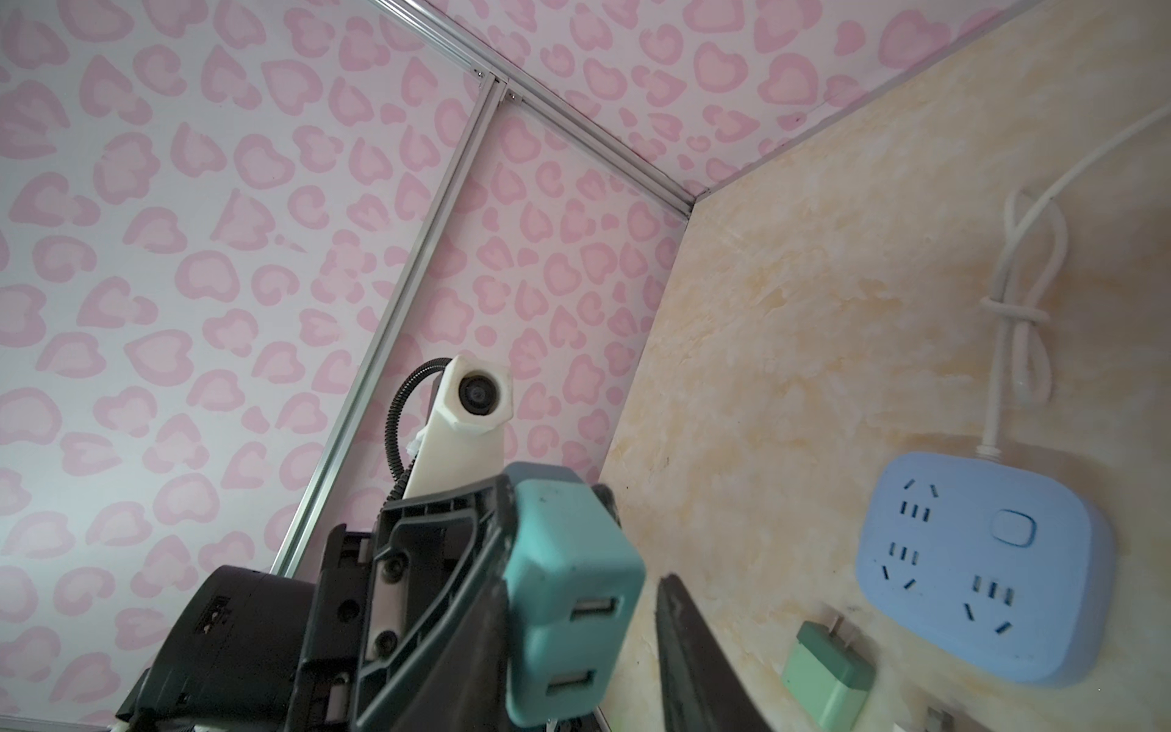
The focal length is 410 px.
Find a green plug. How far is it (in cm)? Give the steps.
Position in the image: (827, 677)
Endpoints: (795, 698), (858, 655)
Apparent size = sqrt((858 - 795)**2 + (698 - 655)**2) = 76 px
True size ~ 5.0 cm
Depth = focal length * true size / apparent size = 410 * 5.0 / 76 = 27.0 cm
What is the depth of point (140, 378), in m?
0.540
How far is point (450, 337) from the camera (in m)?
0.681
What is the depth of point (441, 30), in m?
0.641
